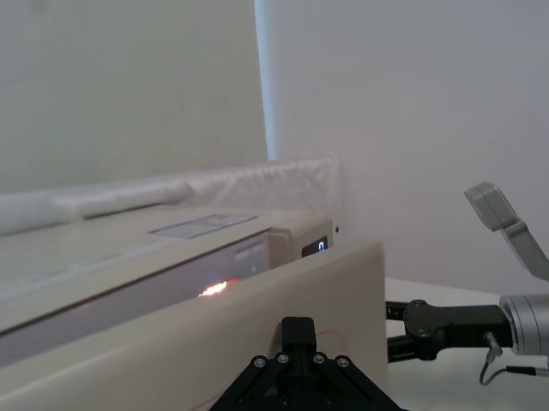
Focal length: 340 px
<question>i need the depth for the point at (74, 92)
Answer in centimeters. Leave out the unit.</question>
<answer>53.8</answer>
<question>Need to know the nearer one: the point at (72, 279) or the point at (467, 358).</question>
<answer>point at (72, 279)</answer>
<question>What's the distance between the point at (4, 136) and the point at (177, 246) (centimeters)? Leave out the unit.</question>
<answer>38.1</answer>
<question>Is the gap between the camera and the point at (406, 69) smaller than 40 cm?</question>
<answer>no</answer>
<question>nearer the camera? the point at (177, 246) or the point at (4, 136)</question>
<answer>point at (177, 246)</answer>
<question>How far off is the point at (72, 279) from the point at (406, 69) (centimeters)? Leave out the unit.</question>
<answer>83.2</answer>
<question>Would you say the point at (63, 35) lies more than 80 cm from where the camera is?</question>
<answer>no</answer>
